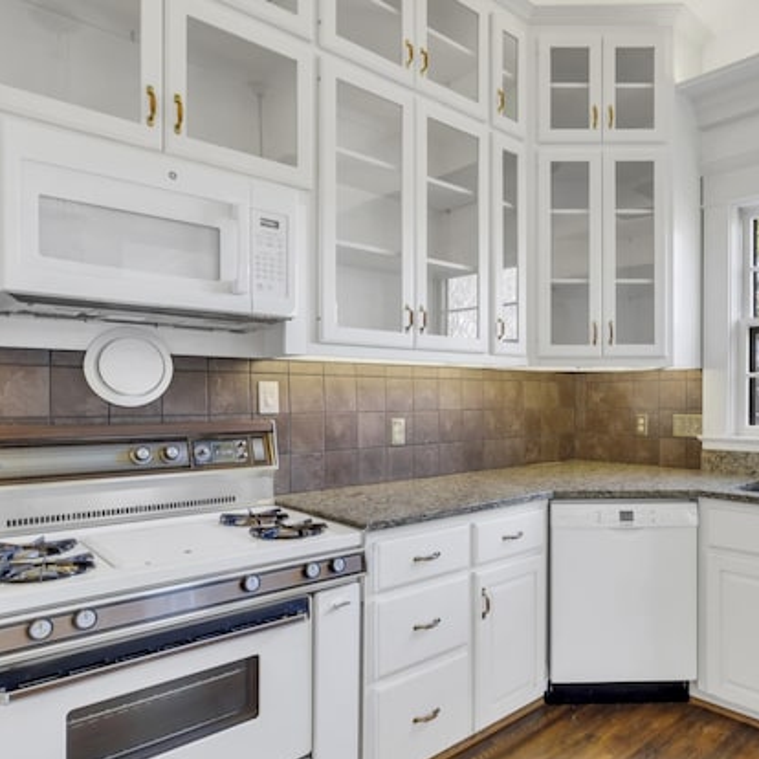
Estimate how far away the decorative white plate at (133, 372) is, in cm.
185.4
